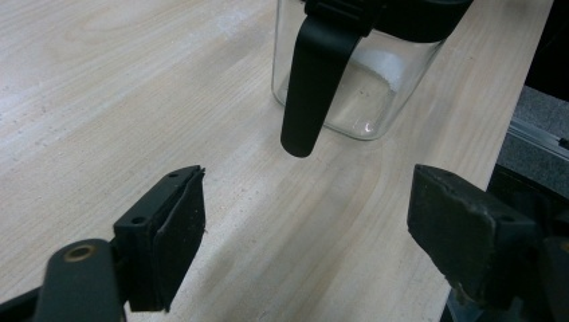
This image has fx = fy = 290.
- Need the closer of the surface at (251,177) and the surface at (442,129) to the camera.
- The surface at (251,177).
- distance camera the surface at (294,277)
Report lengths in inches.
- Around 4.8 in.
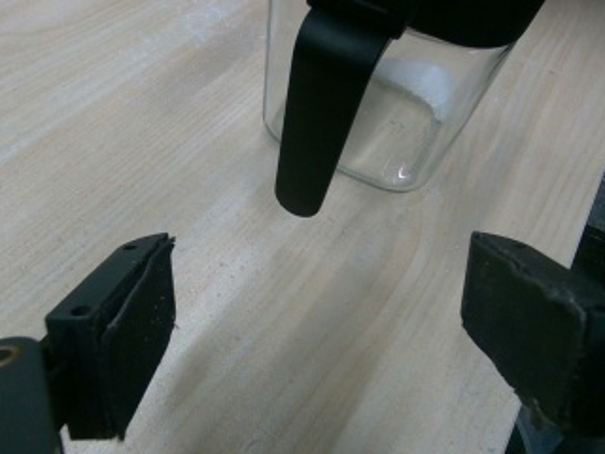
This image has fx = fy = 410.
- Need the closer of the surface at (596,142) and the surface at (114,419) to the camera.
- The surface at (114,419).
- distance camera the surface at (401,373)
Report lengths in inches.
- Around 4.9 in.
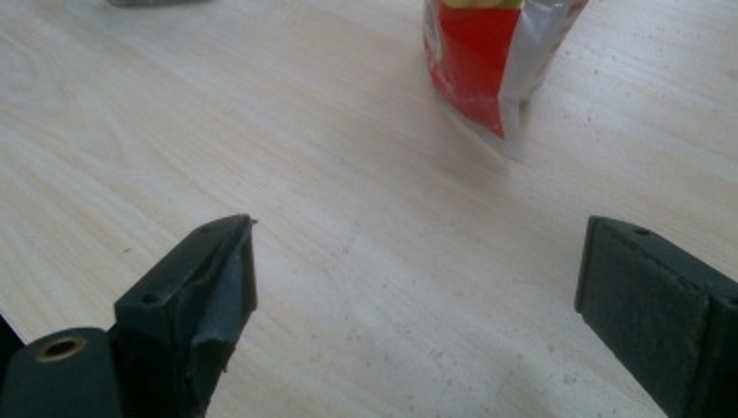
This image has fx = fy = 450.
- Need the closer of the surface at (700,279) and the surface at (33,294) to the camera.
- The surface at (700,279).
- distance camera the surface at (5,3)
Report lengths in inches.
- Around 10.4 in.
